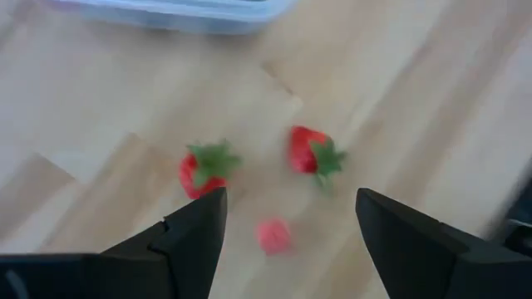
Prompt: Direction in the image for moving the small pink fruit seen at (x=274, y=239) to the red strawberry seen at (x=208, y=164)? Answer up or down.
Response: Up.

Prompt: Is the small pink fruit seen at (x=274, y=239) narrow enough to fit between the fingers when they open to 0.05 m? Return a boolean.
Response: True

